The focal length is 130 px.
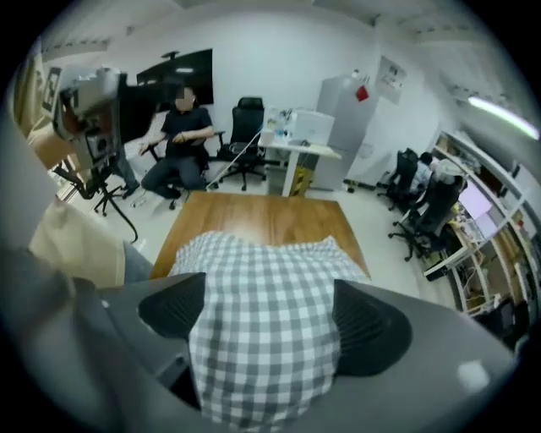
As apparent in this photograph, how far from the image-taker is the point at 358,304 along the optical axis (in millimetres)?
54

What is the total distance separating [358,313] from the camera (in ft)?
0.172

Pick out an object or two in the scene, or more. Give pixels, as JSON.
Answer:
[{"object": "checked fabric", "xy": [254, 271]}]
